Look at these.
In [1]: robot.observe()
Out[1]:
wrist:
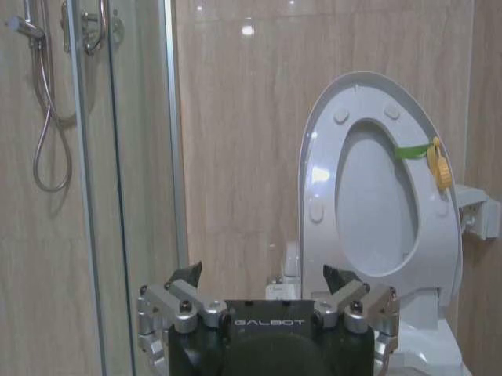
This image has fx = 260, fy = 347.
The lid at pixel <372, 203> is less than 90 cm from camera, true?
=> yes
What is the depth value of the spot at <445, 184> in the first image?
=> about 55.3 cm
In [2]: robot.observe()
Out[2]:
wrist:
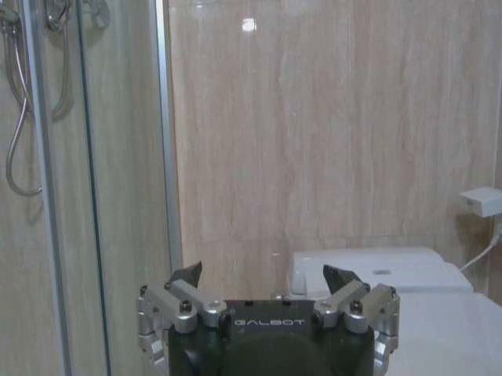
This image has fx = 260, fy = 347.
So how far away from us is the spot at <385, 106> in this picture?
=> about 77.5 cm
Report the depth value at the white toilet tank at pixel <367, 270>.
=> about 60.2 cm
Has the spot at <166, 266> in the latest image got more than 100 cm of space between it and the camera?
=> no
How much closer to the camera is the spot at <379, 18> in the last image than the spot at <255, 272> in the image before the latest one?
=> 17.9 cm
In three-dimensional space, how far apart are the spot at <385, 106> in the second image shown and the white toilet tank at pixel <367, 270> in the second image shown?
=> about 40.0 cm
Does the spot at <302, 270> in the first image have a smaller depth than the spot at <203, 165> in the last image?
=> yes
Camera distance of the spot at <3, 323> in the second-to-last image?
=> about 95.8 cm
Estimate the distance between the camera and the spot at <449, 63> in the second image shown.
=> about 75.7 cm
